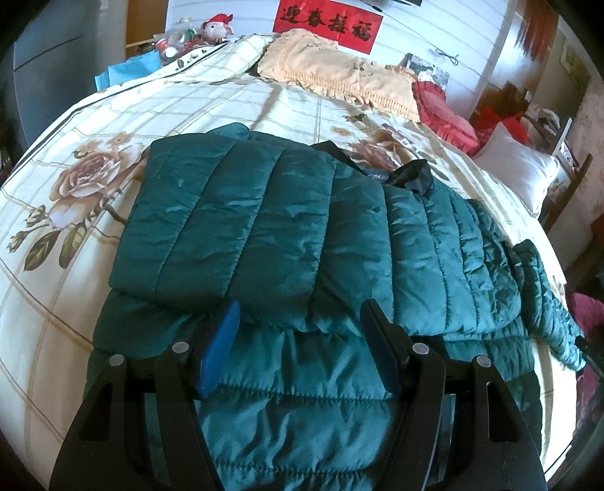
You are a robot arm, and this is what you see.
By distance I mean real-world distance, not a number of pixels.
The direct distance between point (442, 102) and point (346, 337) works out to 1161mm.
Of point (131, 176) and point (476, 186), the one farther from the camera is point (476, 186).
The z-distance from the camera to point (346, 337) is 132mm.
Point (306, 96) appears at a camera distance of 495mm.
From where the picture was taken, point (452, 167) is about 421mm away.
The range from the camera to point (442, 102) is 772mm.
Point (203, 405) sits 95mm from the camera.
